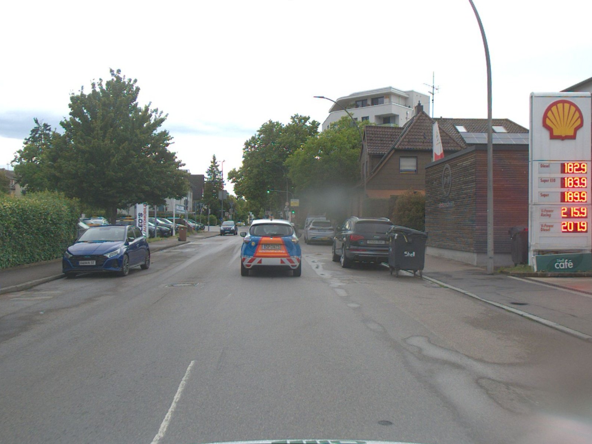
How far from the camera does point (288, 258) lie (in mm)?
15982

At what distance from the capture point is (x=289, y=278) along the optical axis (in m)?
16.3

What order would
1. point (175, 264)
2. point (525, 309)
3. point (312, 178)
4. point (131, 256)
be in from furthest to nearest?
1. point (312, 178)
2. point (175, 264)
3. point (131, 256)
4. point (525, 309)

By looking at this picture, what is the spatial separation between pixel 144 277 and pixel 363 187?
2715 cm

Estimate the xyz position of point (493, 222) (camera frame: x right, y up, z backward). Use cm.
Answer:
(669, -2, -2030)

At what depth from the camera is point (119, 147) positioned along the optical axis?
104ft

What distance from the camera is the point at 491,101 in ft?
58.5

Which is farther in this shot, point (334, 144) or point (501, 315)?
point (334, 144)

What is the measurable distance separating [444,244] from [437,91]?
2372 centimetres

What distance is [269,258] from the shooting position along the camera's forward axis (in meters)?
15.8

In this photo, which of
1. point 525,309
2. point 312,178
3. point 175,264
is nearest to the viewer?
point 525,309

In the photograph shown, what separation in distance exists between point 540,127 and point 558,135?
56 cm

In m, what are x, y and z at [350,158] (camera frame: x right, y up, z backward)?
(4.80, 5.39, -52.95)

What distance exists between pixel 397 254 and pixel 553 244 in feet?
14.7

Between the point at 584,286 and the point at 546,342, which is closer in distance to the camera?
the point at 546,342

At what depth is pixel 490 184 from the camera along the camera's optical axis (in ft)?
58.5

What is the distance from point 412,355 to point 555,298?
22.6 feet

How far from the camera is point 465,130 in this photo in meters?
46.1

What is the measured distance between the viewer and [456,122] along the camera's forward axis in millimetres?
47666

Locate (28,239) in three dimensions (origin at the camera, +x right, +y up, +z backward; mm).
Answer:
(-8598, -549, -19067)

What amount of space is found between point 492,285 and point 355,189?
100 feet

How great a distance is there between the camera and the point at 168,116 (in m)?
31.2

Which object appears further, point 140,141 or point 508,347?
point 140,141
